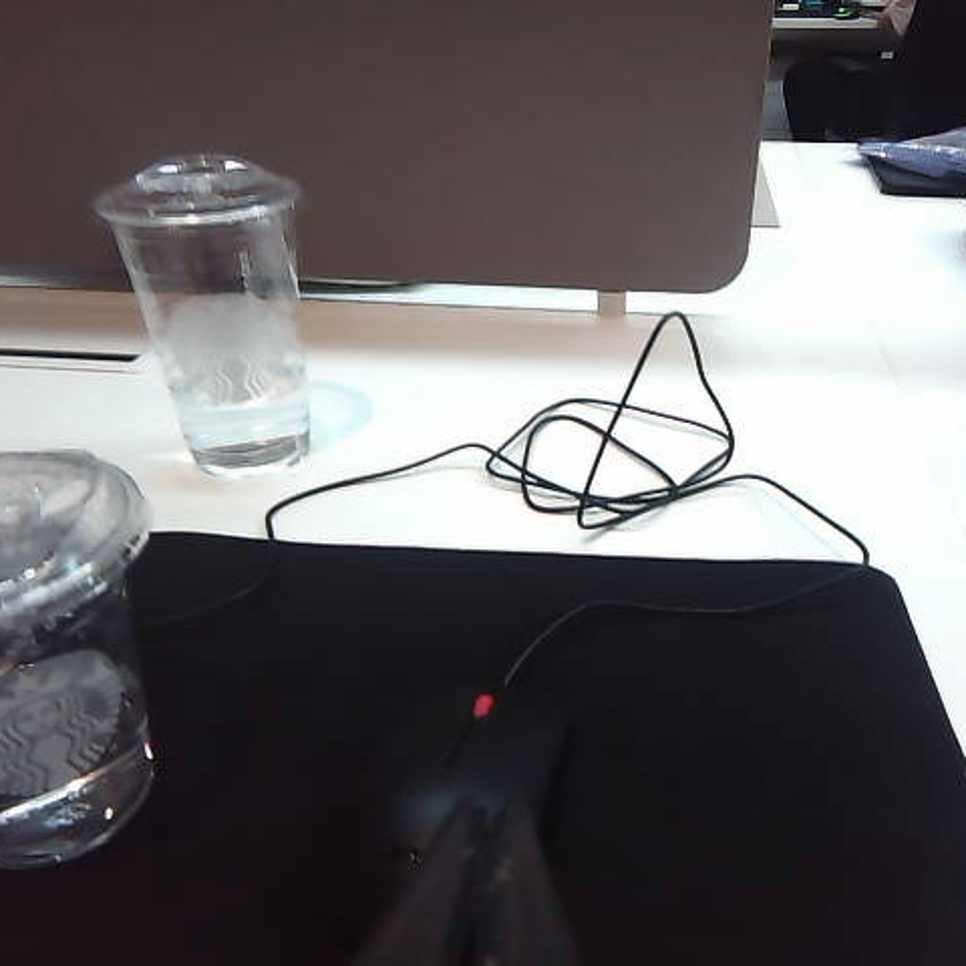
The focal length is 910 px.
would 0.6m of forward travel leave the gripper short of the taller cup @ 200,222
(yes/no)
No.
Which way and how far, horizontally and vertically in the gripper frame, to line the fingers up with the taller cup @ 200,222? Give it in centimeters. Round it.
left: 17 / down: 4
